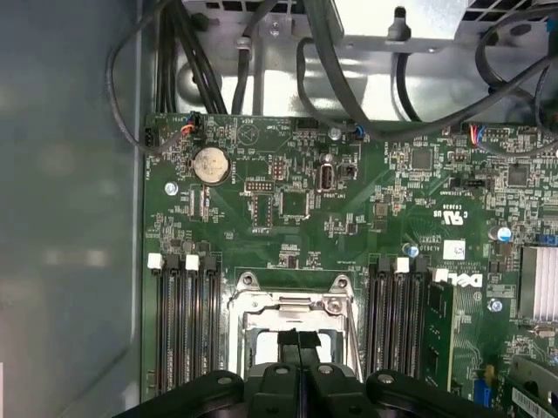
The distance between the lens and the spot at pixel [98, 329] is 0.16 metres.
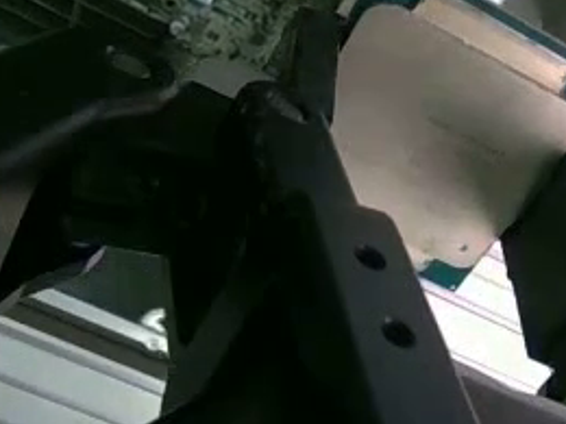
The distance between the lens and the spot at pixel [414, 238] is 0.15 metres.
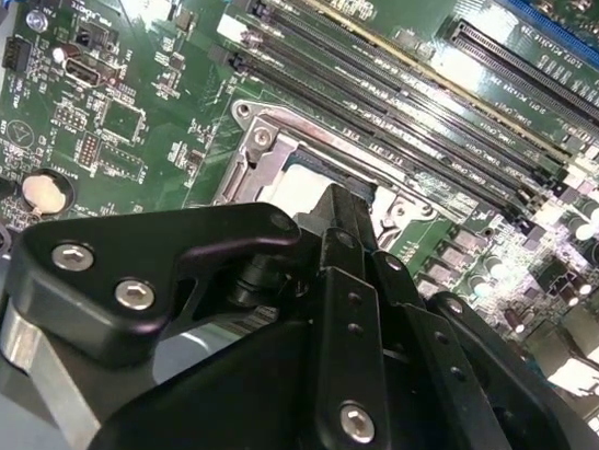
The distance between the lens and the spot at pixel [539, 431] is 0.09 metres.
